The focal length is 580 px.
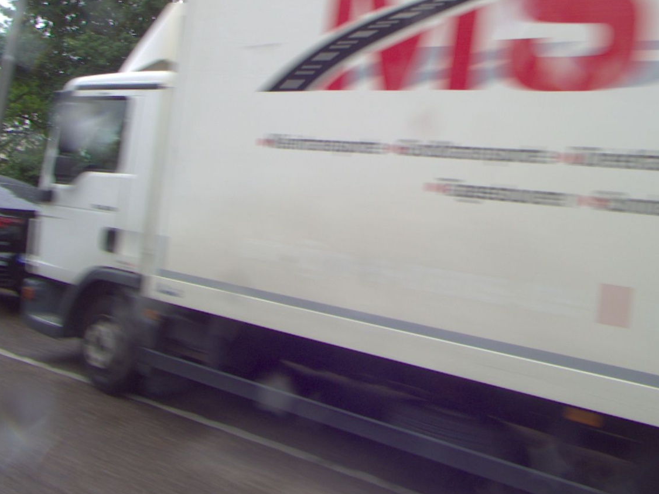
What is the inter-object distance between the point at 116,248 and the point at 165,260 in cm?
78

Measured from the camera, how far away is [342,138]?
333 cm

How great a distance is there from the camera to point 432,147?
301 centimetres

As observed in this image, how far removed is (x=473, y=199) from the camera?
9.48ft

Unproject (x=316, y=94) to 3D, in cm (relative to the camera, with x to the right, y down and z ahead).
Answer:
(-8, -88, 345)

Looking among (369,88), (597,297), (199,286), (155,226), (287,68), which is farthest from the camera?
(155,226)

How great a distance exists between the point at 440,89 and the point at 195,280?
196 centimetres

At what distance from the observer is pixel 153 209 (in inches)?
174

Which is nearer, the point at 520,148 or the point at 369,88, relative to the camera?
the point at 520,148

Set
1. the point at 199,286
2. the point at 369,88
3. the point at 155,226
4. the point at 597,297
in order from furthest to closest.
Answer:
1. the point at 155,226
2. the point at 199,286
3. the point at 369,88
4. the point at 597,297

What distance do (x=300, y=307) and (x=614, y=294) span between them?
168 cm

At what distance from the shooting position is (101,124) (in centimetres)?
451

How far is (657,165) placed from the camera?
95.2 inches

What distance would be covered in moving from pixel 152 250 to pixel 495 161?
276cm

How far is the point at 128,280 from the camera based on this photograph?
4403 mm

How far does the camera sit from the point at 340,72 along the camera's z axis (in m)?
3.36

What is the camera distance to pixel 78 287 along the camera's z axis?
4.75 m

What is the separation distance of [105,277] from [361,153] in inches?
95.1

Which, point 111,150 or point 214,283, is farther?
point 111,150

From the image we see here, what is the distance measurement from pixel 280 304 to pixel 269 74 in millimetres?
1389

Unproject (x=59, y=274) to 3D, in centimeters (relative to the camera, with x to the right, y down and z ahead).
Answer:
(-225, 22, 496)

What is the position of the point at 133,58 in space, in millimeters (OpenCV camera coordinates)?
(-1667, -1551, 5008)

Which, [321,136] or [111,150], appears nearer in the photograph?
[321,136]
